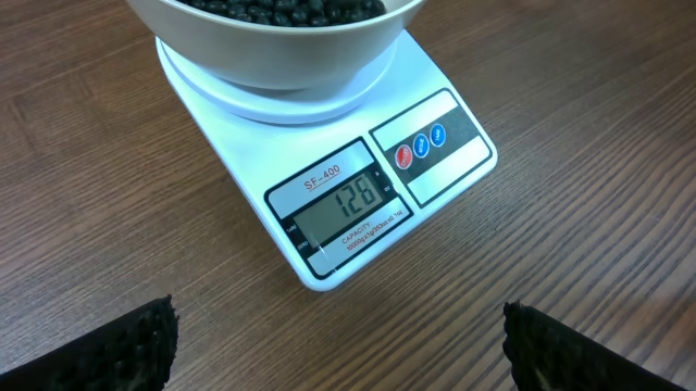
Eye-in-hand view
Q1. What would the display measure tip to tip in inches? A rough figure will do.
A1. 2 in.

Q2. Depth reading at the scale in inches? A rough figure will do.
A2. 8 in.

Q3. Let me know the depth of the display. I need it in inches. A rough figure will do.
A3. 8 in.

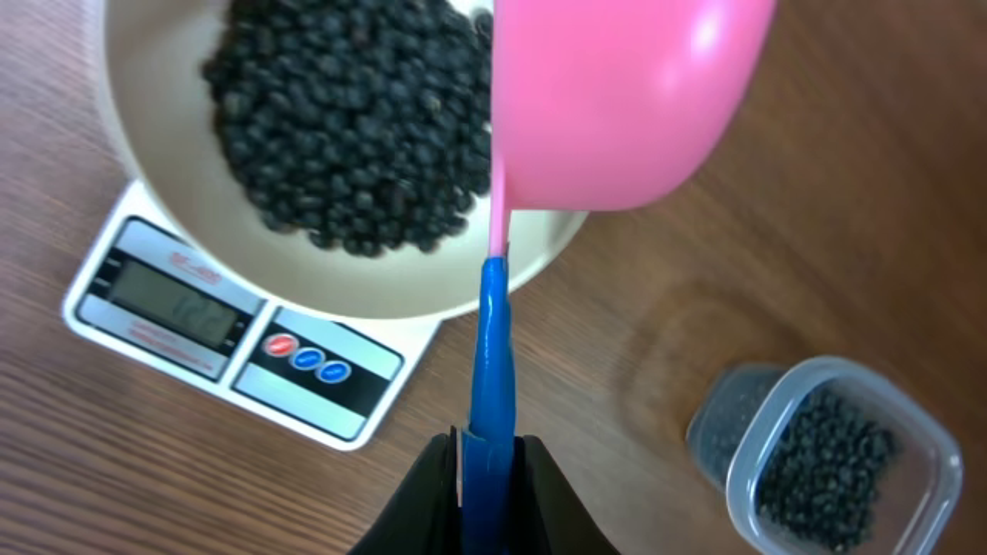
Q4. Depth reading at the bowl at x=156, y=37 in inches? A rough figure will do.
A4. 6 in.

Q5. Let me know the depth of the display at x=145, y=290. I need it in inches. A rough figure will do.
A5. 9 in.

